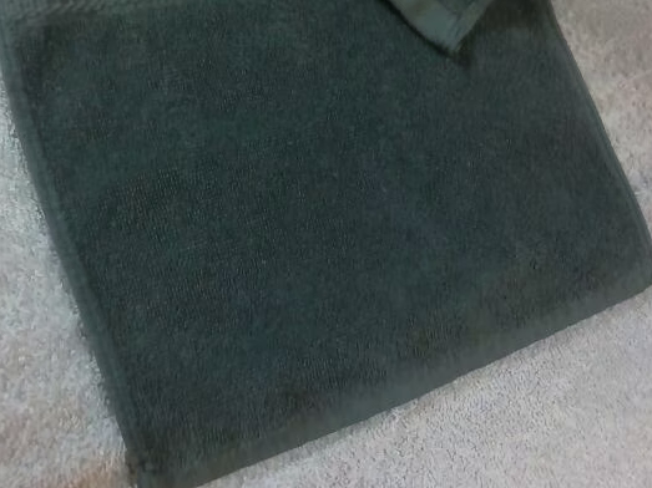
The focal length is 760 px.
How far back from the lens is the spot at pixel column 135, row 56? Roughly 0.364 m from the viewpoint.
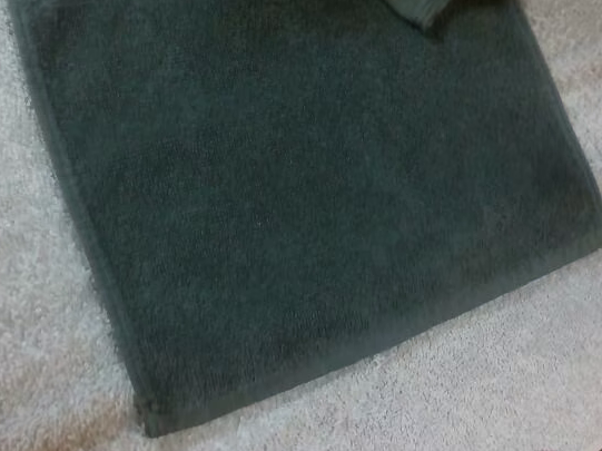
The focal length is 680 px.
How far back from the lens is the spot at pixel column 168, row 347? Roughly 0.333 m from the viewpoint.
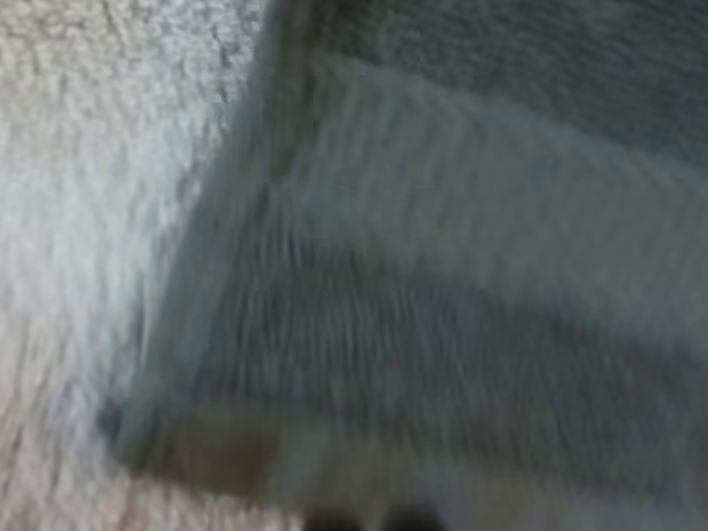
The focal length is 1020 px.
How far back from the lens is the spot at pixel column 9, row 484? Roughly 0.141 m from the viewpoint.
